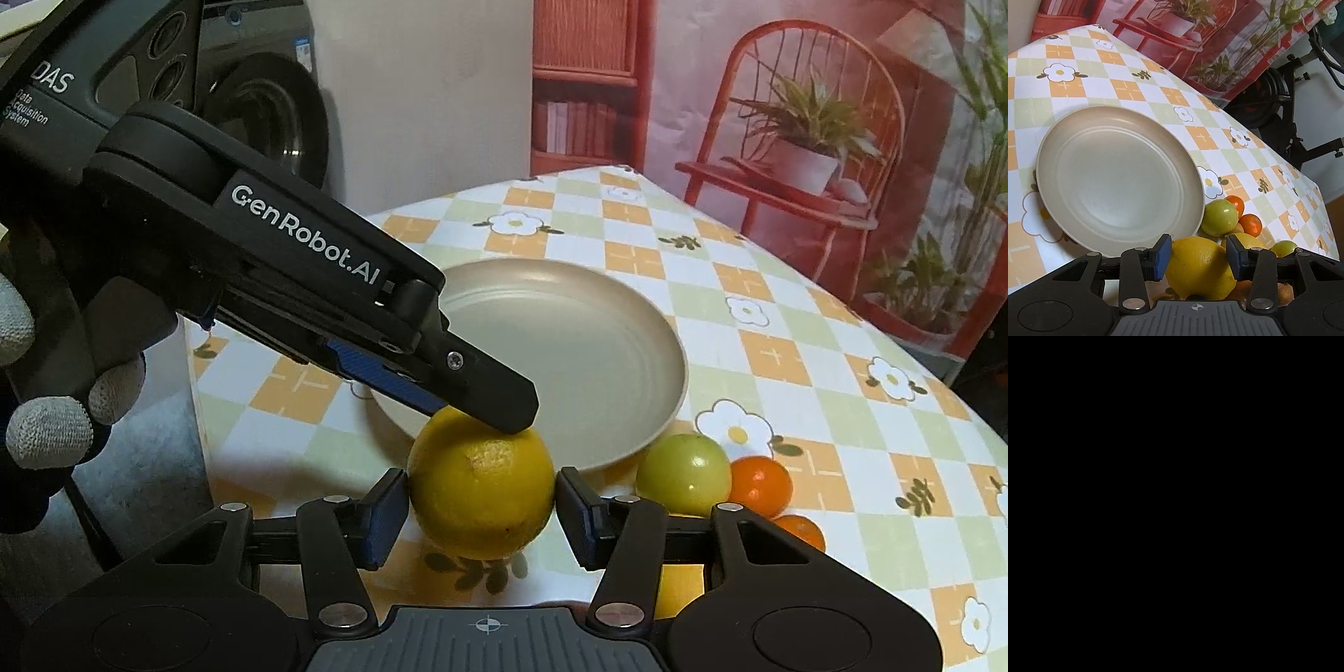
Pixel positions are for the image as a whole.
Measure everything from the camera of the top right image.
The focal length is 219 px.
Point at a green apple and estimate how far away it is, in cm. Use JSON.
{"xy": [1220, 217], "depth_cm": 25.5}
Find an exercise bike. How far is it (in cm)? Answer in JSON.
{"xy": [1288, 96], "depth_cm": 122.0}
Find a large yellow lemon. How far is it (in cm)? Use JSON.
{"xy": [1199, 268], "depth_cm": 14.6}
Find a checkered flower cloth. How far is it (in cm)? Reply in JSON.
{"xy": [1086, 67], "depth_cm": 29.8}
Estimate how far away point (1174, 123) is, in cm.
36.5
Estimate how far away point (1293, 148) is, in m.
1.275
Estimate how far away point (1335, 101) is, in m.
1.235
